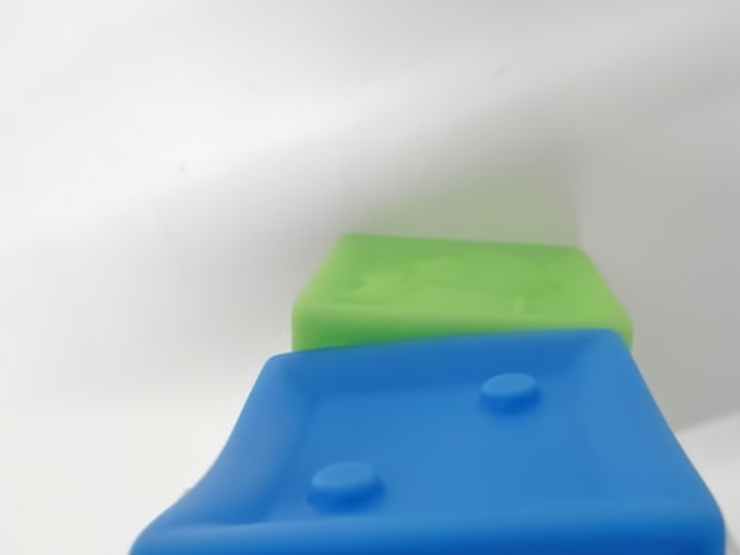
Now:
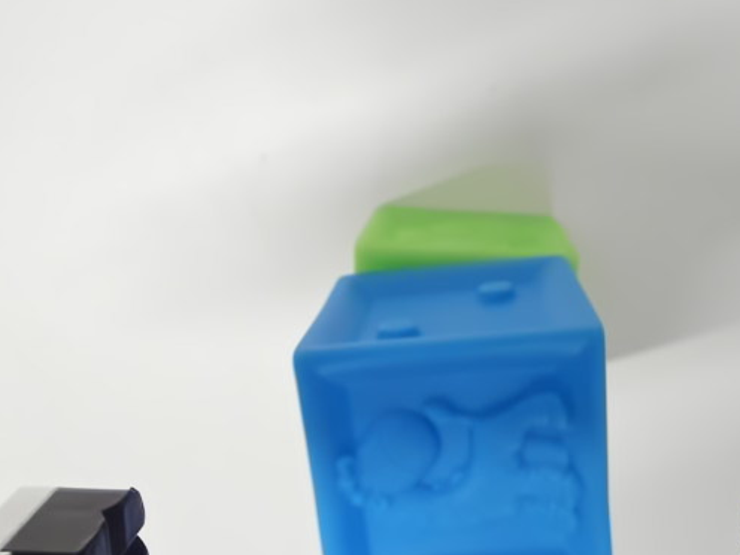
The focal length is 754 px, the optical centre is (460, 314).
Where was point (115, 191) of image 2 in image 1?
out of view
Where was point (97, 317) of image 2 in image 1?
out of view
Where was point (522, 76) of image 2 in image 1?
[543, 61]
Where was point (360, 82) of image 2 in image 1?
[317, 64]
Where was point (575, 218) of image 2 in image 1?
[608, 255]
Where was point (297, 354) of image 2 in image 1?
[141, 547]
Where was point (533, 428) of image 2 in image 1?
out of view
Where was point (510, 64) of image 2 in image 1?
[527, 44]
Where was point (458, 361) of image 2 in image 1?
out of view
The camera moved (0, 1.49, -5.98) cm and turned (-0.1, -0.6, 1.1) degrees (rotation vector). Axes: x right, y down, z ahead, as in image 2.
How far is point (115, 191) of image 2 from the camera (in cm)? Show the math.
In image 1: out of view, so can't triangulate
Depth ~ 22.6 cm
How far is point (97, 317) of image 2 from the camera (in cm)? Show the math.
In image 1: out of view, so can't triangulate
Depth ~ 23.8 cm
